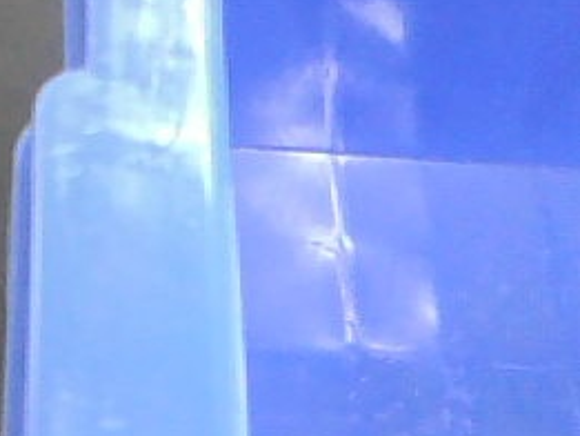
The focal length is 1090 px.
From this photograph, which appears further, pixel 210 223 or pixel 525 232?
pixel 525 232

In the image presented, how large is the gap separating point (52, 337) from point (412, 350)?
0.692 feet

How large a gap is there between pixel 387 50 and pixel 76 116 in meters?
0.17

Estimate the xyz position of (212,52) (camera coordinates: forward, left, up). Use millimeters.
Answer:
(126, 9, 19)

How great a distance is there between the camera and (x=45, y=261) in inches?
4.28

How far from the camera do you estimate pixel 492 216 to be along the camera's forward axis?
0.34 meters

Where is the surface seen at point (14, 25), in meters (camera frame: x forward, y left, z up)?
(0.517, 0.130, 0.092)

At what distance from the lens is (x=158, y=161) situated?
11.7cm

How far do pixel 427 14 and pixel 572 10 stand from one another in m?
0.04

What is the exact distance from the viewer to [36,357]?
4.08 inches

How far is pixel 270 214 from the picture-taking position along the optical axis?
1.077 ft

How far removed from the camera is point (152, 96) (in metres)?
0.12

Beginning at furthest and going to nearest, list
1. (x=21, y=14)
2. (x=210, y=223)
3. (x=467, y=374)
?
(x=21, y=14) > (x=467, y=374) > (x=210, y=223)

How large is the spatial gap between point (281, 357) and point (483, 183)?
3.20 inches

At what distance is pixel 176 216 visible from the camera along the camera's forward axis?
0.11m

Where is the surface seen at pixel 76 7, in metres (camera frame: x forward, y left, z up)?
(0.130, 0.025, 0.025)

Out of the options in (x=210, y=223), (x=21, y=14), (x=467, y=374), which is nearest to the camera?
(x=210, y=223)

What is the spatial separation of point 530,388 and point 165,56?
20.9 cm

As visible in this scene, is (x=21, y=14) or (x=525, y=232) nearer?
(x=525, y=232)

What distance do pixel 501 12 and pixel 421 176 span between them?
0.228 feet

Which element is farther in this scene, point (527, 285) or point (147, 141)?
point (527, 285)

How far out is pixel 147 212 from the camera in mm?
114

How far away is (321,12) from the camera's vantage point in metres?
0.28
